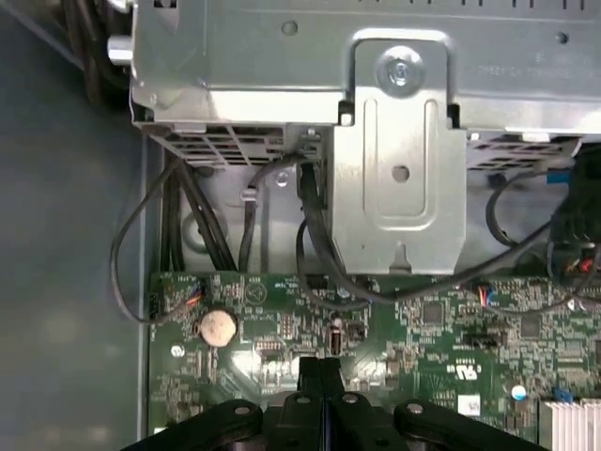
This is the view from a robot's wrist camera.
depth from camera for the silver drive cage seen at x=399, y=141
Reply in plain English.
About 13.3 centimetres from the camera.
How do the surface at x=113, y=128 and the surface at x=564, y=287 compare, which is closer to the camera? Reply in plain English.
The surface at x=113, y=128 is closer to the camera.
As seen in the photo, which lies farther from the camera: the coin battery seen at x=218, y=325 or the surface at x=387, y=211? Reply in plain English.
The coin battery seen at x=218, y=325 is further away.
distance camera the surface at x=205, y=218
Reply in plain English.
Maybe 22.1 centimetres.
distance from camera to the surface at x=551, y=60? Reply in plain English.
13.5 centimetres or so.
